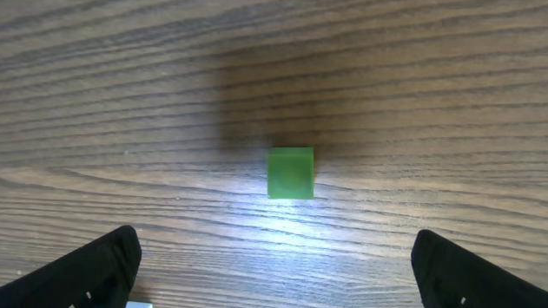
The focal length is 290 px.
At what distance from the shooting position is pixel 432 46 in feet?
0.542

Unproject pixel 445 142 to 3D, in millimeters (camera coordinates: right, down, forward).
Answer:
(104, -7, 172)

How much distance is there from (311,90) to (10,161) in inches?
8.85

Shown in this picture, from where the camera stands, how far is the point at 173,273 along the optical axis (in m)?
0.206

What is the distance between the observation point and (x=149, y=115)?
19.2 centimetres

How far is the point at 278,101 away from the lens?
0.592 ft

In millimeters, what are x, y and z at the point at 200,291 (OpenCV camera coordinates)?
(-54, 100, 205)

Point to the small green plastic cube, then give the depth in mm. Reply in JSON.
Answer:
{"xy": [290, 173], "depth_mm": 160}

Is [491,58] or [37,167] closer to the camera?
[491,58]

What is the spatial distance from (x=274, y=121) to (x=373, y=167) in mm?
68

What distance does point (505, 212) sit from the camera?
174 mm

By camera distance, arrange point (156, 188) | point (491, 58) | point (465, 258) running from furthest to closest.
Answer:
point (156, 188) > point (491, 58) > point (465, 258)

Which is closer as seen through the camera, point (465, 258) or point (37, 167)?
point (465, 258)

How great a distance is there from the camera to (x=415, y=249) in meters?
0.096

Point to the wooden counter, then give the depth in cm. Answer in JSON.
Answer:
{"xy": [128, 67], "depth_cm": 18.9}

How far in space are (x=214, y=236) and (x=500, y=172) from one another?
0.611 ft

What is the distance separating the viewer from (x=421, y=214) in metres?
0.179

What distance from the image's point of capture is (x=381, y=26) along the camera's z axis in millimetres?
167

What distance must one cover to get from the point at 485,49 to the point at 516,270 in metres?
0.138
